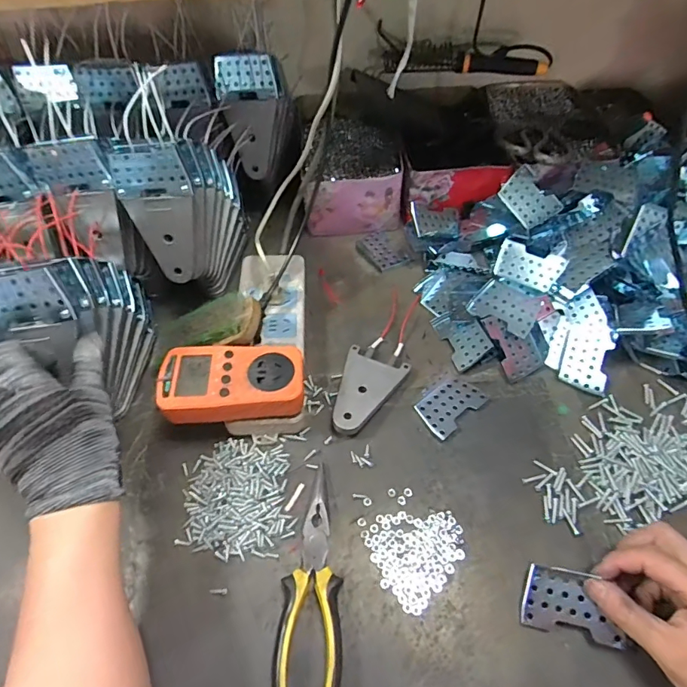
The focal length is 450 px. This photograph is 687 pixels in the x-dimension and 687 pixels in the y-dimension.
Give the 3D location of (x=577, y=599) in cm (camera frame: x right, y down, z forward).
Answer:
(18.0, 19.6, 34.7)

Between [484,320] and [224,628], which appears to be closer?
[224,628]

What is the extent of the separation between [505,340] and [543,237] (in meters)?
0.153

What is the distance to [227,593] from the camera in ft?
1.211

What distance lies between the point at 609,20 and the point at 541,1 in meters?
0.130

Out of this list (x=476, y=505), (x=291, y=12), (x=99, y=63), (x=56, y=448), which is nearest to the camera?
(x=56, y=448)

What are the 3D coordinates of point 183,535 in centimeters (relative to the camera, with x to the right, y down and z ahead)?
(-14.0, 16.8, 39.4)

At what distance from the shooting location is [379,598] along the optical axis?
36.6 centimetres

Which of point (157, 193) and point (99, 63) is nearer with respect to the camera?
point (157, 193)

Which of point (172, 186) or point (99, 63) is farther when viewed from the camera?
point (99, 63)

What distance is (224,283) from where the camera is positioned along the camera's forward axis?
22.24 inches

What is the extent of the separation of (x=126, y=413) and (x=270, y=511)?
0.636 feet

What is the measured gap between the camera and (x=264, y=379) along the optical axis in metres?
0.407

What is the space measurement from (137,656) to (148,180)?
0.380 metres

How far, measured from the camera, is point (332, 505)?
0.407 m

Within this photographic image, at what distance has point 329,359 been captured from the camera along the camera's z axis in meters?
0.506

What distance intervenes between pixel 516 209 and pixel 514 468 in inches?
12.59

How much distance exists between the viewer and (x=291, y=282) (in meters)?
0.529

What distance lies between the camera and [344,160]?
607 mm

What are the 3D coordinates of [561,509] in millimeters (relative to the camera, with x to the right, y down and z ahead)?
(193, 147, 399)

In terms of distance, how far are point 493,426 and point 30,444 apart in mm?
390

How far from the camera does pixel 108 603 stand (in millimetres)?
289

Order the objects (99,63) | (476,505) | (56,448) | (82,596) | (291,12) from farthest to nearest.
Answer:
(291,12), (99,63), (476,505), (56,448), (82,596)
